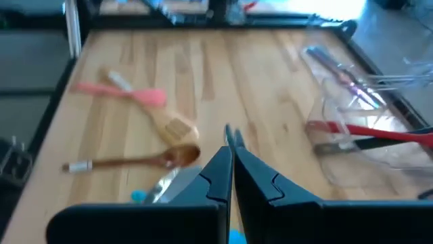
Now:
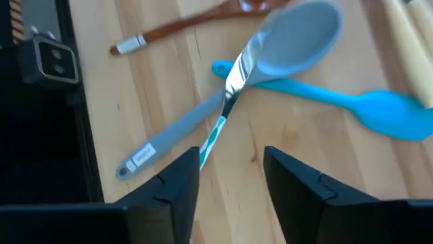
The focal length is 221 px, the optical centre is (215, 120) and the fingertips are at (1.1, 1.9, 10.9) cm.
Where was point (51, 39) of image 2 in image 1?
[21, 150]
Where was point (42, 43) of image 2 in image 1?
[14, 153]
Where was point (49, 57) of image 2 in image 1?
[12, 162]
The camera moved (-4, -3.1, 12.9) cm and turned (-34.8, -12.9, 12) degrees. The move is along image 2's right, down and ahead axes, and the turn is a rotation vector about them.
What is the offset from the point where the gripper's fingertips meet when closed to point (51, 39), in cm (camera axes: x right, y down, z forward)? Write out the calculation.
Same point in image 1: (21, 150)
Lens distortion: small
Corrected for the turn = (21, 150) rotated by (34.8, 12.9, -12) degrees = (84, 48)
Disparity in x = 84 - 51 = 33 px
Pixels from centre = 84 - 215 = -131 px
Depth = (focal length × move right - pixels from centre × move ahead) / disparity = (221 × (-4) - (-131) × 12.9) / 33 = (-884 - (-1689.9)) / 33 = 805.9 / 33 = 24.4 cm
Right of the camera ≈ -18.4 cm
Down from the camera ≈ -9.0 cm
Offset = (right, down, depth) - fingertips = (-18.4, -9.0, 24.4) - (1.1, 1.9, 10.9) = (-19.5, -10.9, 13.5) cm
Would the fingertips close on that exact spot? no
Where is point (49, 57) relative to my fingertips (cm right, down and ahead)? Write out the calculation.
Same point in image 1: (12, 162)
Lens distortion: small
Corrected for the turn = (12, 162) rotated by (34.8, 12.9, -12) degrees = (84, 59)
Disparity in x = 84 - 49 = 35 px
Pixels from centre = 84 - 215 = -131 px
Depth = (focal length × move right - pixels from centre × move ahead) / disparity = (221 × (-4) - (-131) × 12.9) / 35 = (-884 - (-1689.9)) / 35 = 805.9 / 35 = 23.0 cm
Right of the camera ≈ -17.6 cm
Down from the camera ≈ -6.6 cm
Offset = (right, down, depth) - fingertips = (-17.6, -6.6, 23.0) - (1.1, 1.9, 10.9) = (-18.7, -8.5, 12.1) cm
Would the fingertips close on that exact spot? no
